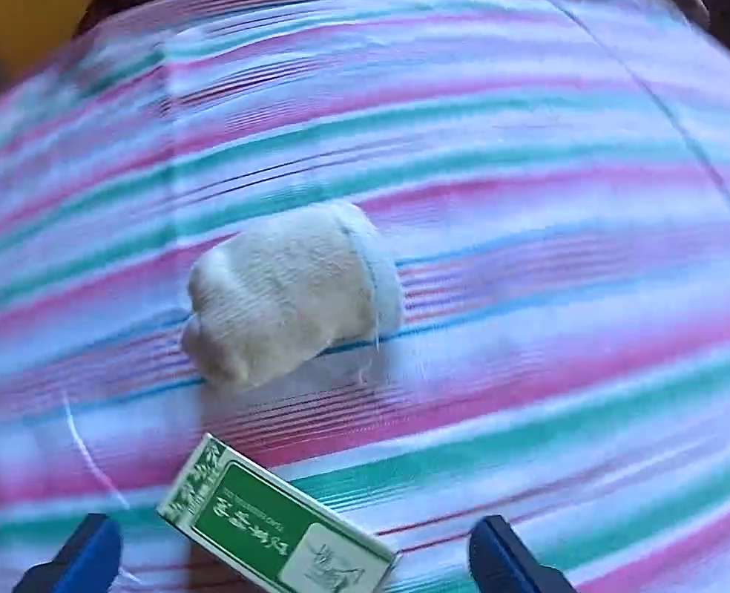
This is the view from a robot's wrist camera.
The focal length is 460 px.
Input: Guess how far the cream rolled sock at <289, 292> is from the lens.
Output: The depth is 0.148 meters.
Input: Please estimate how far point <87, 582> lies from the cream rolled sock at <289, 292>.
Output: Close to 0.104 meters.
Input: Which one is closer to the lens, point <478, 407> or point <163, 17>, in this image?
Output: Point <478, 407> is closer.
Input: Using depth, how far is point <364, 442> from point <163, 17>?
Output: 0.382 meters
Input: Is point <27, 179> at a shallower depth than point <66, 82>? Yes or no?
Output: Yes
